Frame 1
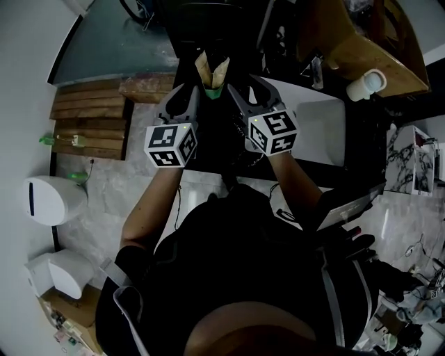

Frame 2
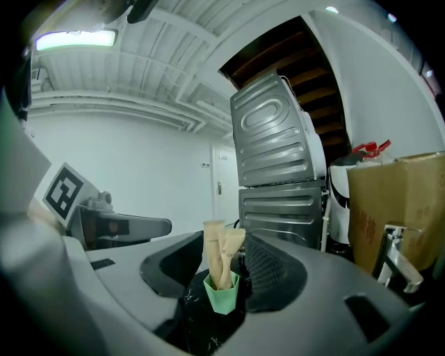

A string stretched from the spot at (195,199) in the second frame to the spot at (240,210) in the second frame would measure 148.7 cm.
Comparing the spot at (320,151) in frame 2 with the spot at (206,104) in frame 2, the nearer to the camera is the spot at (320,151) in frame 2.
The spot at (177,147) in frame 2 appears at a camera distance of 188.8 cm.
